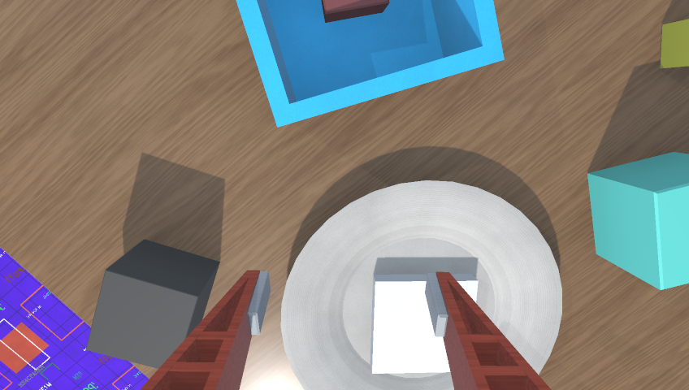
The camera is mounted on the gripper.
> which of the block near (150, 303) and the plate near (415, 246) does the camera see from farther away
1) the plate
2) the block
1)
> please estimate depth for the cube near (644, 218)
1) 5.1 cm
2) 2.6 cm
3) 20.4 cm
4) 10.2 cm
3)
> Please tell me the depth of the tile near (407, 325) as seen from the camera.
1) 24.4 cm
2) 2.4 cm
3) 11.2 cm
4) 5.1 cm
1)
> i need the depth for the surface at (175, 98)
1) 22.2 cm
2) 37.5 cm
1)
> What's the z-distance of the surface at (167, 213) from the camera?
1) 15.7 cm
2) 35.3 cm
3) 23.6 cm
3)
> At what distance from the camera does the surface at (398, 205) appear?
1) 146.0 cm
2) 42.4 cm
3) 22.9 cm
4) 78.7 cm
3)
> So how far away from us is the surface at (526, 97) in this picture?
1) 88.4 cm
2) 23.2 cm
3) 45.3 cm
2)
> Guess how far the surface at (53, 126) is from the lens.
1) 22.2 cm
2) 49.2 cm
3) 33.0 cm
1)
